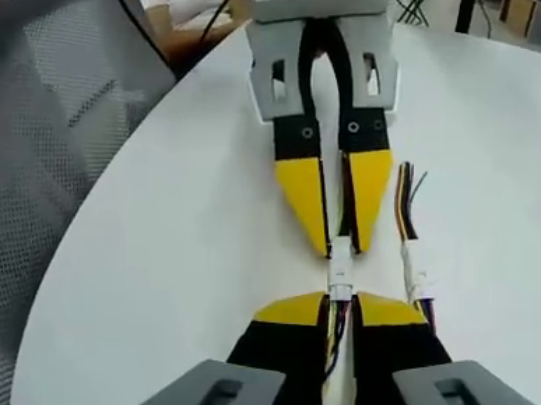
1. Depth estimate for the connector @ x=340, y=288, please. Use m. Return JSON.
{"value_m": 0.130}
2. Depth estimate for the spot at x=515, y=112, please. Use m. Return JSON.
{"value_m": 0.218}
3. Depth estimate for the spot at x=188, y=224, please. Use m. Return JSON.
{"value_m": 0.172}
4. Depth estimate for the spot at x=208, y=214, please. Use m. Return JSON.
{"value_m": 0.175}
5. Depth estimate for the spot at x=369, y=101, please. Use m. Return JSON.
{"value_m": 0.132}
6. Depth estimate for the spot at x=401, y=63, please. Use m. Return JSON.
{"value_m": 0.295}
